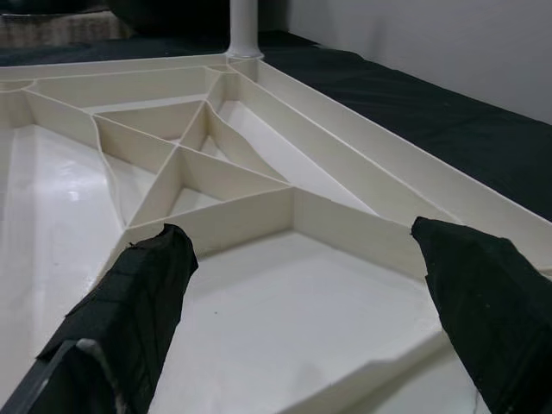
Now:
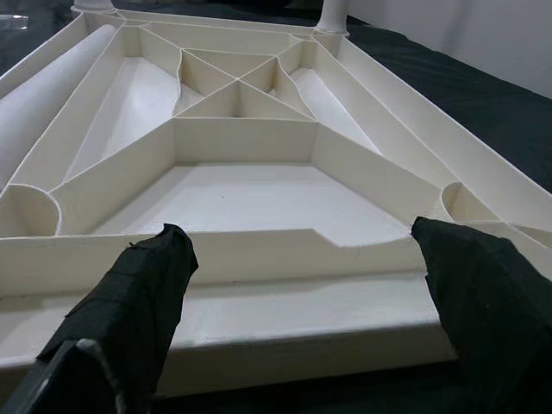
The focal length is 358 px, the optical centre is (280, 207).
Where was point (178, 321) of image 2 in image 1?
on the gripper
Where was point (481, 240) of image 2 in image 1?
on the gripper
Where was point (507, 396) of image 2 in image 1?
on the gripper
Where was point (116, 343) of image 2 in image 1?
on the gripper
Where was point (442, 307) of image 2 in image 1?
on the gripper
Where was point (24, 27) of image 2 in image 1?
out of view
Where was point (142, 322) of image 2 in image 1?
on the gripper
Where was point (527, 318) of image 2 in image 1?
on the gripper
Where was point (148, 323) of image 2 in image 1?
on the gripper
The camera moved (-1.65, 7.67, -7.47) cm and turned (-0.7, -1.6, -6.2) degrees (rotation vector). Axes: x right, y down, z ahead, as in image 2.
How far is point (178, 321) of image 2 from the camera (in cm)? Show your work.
In image 1: it moves with the camera, so can't triangulate
Depth ≈ 8.9 cm
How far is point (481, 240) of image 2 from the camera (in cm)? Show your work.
In image 1: it moves with the camera, so can't triangulate
Depth ≈ 7.7 cm
